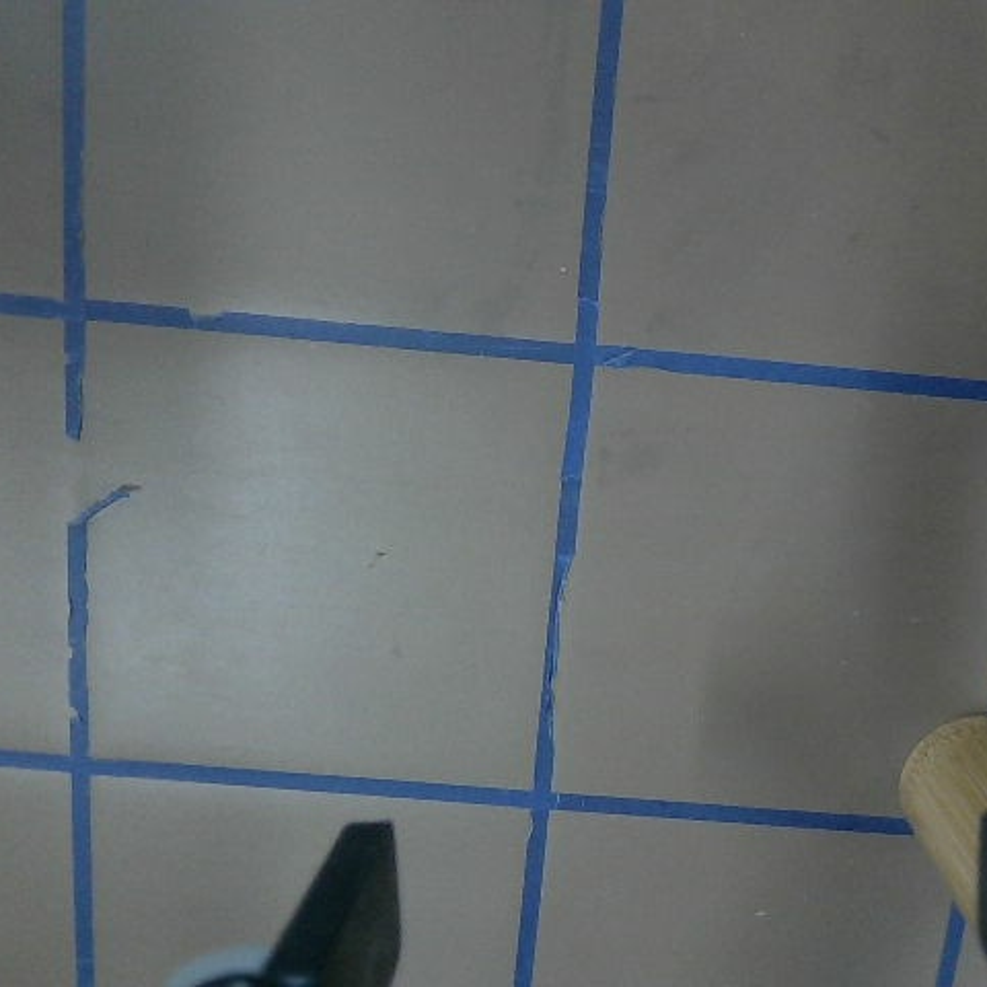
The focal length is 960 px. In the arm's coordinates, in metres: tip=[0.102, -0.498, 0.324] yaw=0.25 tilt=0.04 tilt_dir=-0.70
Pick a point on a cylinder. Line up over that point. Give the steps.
Cylinder: at (985, 778)
Going straight down, the gripper lands at: (622, 517)
Offset right in the image ~ 0.169 m
Offset up in the image ~ -0.123 m
Image right, in the arm's axes = (cos(yaw), sin(yaw)) = (cos(0.25), sin(0.25)) = (0.969, 0.247)
Image up, in the arm's axes = (-sin(yaw), cos(yaw)) = (-0.247, 0.969)
Move = offset right * image right + offset up * image up = 0.169 * (0.969, 0.247) + (-0.123) * (-0.247, 0.969) = (0.194, -0.077) m
Target = tip + move = (0.102, -0.498) + (0.194, -0.077) = (0.296, -0.575) m
Length of the move = sqrt(0.194**2 + (-0.077)**2) = 0.209 m
Lined up before the move (within 0.02 m)? 0.209 >= 0.02, so no
